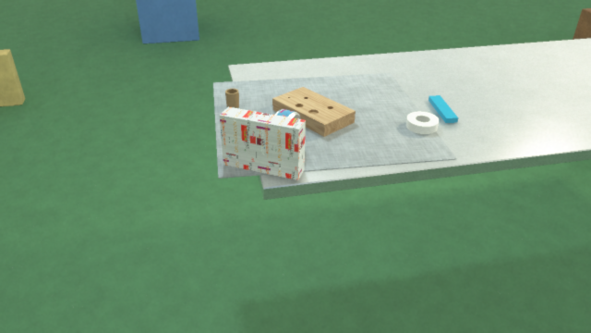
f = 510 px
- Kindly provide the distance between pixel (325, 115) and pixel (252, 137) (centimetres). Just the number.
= 22.6
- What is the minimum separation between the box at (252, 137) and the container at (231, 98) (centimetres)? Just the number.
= 19.5
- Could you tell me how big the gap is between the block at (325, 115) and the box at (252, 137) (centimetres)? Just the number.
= 13.2
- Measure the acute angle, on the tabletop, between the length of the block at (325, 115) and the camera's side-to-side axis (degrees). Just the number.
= 47
